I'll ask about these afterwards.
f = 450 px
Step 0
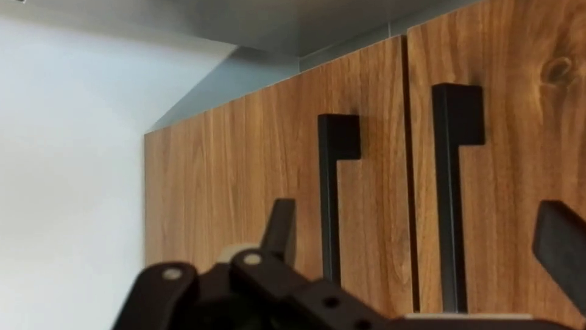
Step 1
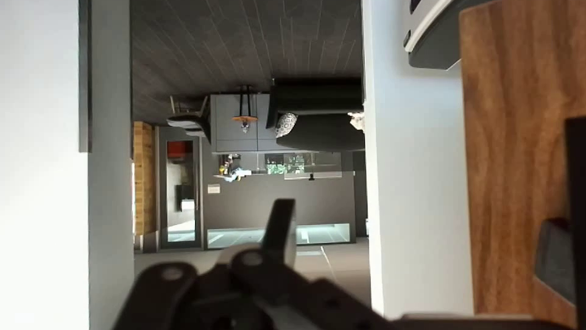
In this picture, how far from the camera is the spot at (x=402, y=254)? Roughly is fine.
About 0.94 m from the camera.
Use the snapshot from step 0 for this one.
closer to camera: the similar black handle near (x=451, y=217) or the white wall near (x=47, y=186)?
The similar black handle is closer to the camera.
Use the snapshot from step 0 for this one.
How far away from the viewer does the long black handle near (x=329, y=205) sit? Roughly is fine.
Roughly 0.31 m from the viewpoint.
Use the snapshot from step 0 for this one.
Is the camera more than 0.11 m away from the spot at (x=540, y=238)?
yes
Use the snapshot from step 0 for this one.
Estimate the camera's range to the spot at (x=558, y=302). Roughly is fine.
Depth: 0.21 m.
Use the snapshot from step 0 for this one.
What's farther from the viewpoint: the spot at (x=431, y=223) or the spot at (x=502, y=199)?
The spot at (x=431, y=223) is further.
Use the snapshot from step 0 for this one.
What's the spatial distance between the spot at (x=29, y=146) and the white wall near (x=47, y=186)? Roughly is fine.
Around 0.06 m, point to point.
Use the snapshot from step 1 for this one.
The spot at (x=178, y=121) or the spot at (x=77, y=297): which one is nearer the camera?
The spot at (x=77, y=297) is in front.
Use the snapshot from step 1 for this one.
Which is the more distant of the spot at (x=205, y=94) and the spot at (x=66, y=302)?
The spot at (x=205, y=94) is farther.
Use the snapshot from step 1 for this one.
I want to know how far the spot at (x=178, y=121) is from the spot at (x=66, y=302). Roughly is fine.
About 4.61 m.
